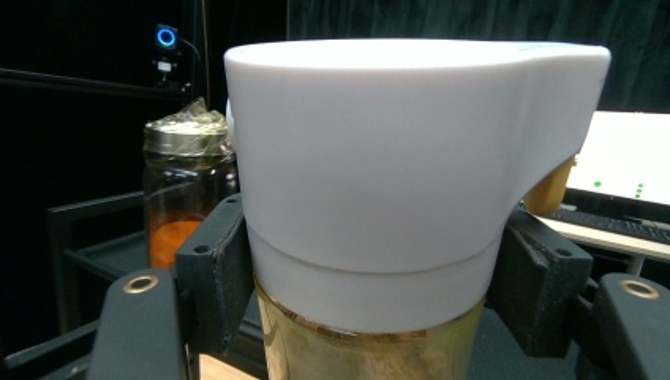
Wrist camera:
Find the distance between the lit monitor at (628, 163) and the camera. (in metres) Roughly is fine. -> Somewhere near 1.33 metres.
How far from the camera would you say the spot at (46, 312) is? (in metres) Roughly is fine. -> I'd estimate 0.99 metres.
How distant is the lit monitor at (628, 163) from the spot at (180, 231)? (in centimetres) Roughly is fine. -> Looks like 168 centimetres.
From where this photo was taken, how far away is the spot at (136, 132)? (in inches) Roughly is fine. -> Approximately 45 inches.
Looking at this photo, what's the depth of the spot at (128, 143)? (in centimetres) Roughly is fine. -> Approximately 112 centimetres.
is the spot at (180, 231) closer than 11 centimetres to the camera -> nope
